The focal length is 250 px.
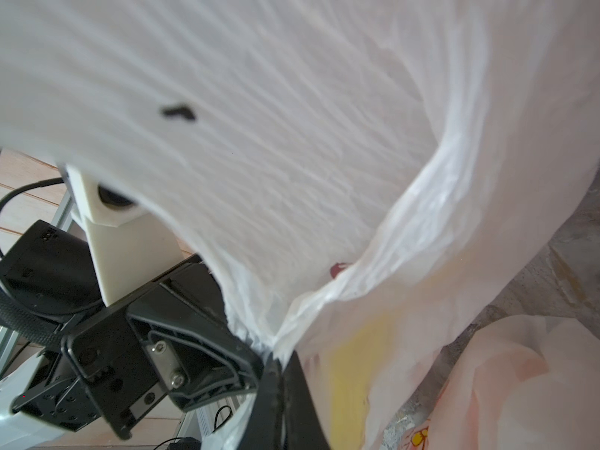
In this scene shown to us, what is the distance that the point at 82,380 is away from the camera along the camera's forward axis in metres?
0.11

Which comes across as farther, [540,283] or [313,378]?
[540,283]

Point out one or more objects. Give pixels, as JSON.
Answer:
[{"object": "printed white plastic bag", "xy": [290, 128]}]

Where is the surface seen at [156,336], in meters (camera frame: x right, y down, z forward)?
(-0.072, 0.052, 0.121)

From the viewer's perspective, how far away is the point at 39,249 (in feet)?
0.50

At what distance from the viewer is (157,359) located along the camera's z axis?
0.12 meters

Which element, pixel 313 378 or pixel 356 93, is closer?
pixel 356 93

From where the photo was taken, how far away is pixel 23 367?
190 mm

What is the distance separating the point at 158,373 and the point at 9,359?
0.64m

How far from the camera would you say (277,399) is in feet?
0.22

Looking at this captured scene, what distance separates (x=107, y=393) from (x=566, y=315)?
1.113 feet

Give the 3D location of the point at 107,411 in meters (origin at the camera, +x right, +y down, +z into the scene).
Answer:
(-0.096, 0.087, 0.120)

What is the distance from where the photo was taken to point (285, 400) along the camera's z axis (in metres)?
0.07

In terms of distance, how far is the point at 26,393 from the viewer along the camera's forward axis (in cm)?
17.2

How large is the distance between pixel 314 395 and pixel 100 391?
0.11 m

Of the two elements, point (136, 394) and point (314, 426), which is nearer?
point (314, 426)

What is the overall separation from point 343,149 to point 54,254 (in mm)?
202

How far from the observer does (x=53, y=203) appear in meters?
0.48
